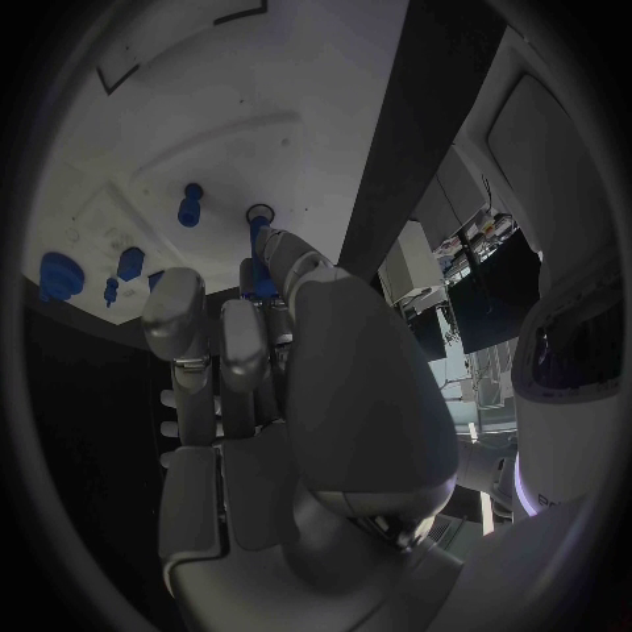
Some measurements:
- what is distance between the spot at (420, 267) and the round socket @ (260, 212)
Round it.
- 151 centimeters
- The round socket @ (260, 212): more than 23 centimeters from the lens or not? (Y/N)
- N
- From where the camera sits, does the spot at (439, 350) lie nearer than the spot at (236, 261)? (Y/N)
- N
- Where along the depth axis is the spot at (241, 150), counting from the camera? Round it.
- 8 centimeters
- The spot at (210, 150) closer than the spot at (416, 271)? (Y/N)
- Y
